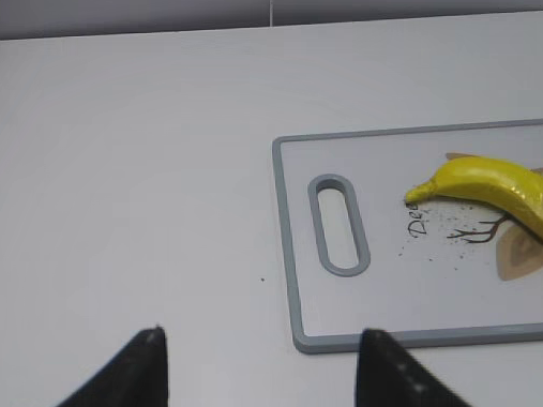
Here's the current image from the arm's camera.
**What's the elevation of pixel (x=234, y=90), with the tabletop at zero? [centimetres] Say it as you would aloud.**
Zero centimetres

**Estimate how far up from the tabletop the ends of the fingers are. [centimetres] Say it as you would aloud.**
Twenty-three centimetres

